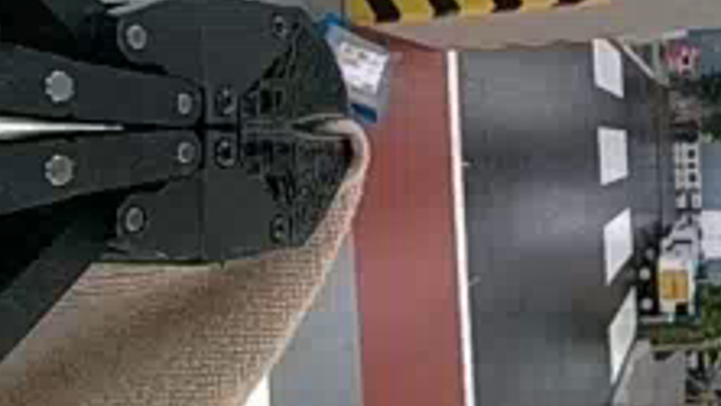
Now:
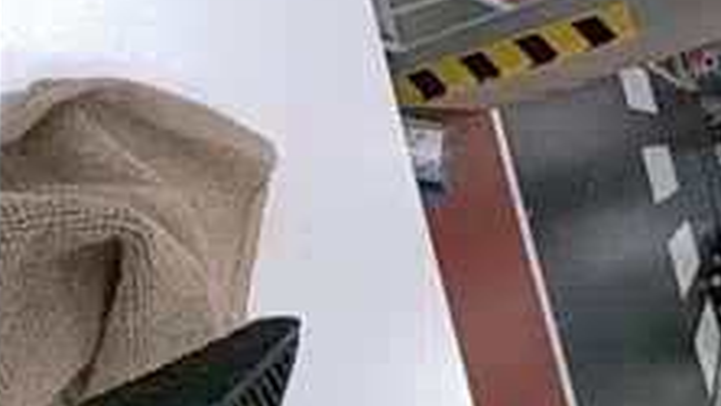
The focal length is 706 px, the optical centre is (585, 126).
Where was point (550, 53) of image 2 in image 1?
[515, 1]
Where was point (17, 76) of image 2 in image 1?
out of view
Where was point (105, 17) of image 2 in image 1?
out of view
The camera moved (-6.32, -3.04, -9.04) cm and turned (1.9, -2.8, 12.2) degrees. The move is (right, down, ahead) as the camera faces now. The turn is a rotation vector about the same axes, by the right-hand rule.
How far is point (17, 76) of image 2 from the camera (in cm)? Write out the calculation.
Match in image 1: out of view, so can't triangulate
Depth ≈ 27.6 cm
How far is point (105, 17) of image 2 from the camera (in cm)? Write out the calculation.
Match in image 1: out of view, so can't triangulate
Depth ≈ 32.2 cm
